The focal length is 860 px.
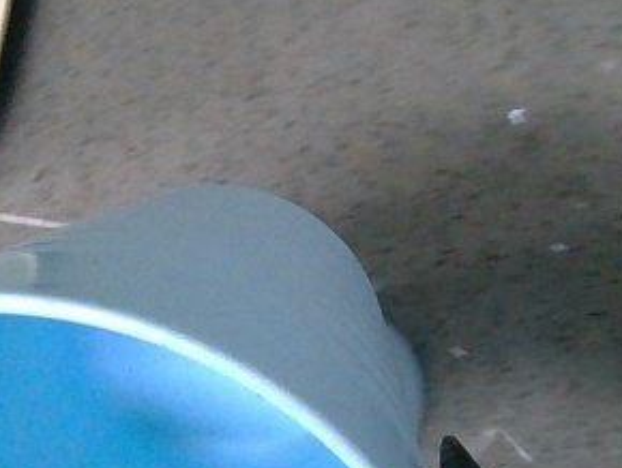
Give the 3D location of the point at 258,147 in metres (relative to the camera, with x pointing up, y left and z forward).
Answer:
(0.030, 0.018, 0.301)

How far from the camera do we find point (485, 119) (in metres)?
0.27

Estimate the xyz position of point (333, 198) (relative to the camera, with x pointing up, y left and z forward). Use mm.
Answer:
(12, -8, 287)

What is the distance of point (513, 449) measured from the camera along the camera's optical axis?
0.25 metres

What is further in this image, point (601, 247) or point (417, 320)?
point (417, 320)

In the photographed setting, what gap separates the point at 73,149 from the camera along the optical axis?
33.5cm

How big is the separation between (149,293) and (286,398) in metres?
0.02

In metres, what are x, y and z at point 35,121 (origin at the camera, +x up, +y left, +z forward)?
(0.045, 0.110, 0.345)

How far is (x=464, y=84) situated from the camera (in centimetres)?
27.3

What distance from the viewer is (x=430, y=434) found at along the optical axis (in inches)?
10.38

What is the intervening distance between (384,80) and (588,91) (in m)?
0.07

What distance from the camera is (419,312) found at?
270 millimetres

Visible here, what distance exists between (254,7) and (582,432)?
7.17 inches

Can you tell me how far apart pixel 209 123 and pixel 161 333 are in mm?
246

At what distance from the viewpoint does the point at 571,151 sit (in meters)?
0.26

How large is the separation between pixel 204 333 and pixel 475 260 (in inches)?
7.88

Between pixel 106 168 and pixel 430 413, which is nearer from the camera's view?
pixel 430 413

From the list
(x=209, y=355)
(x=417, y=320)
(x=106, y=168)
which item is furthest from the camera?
(x=106, y=168)

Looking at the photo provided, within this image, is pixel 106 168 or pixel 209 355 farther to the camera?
pixel 106 168

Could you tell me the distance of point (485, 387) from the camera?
0.848 feet

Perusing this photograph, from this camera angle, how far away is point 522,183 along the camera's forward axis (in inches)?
10.29

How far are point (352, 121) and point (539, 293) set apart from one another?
0.08 metres

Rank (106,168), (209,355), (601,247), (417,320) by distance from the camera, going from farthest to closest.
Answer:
1. (106,168)
2. (417,320)
3. (601,247)
4. (209,355)
